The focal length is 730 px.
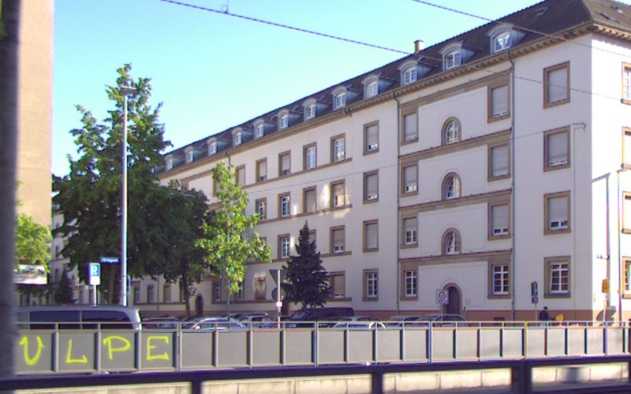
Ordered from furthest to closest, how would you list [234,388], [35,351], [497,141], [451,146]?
[451,146] → [497,141] → [35,351] → [234,388]

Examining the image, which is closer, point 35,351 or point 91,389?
point 91,389

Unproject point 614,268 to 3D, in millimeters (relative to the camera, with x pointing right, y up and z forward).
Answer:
(14861, -3391, 35025)

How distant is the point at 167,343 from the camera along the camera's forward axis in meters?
13.6

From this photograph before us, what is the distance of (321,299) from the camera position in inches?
2072

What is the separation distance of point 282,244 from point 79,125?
21706 mm

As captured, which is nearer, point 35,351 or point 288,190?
point 35,351

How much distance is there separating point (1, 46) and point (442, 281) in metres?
40.9

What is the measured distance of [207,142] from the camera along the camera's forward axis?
228 feet

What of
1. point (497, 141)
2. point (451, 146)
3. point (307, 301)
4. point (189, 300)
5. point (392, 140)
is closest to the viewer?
point (497, 141)

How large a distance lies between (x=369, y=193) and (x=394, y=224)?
332 cm

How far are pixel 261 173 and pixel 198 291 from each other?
46.1 ft

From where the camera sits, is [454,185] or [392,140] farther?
[392,140]

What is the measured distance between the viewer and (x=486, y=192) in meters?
40.2

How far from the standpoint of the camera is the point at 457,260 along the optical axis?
1636 inches

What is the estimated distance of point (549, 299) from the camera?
118ft

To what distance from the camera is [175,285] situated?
72886mm

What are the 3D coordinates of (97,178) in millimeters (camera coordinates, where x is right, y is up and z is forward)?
(-10705, 756, 37186)

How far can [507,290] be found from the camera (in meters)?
38.3

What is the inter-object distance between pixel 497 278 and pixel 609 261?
627 cm

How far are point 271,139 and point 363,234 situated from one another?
1444 cm

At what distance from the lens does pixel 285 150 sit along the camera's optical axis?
58478mm

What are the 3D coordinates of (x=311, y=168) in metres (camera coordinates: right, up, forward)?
(-0.20, 1.98, 54.98)
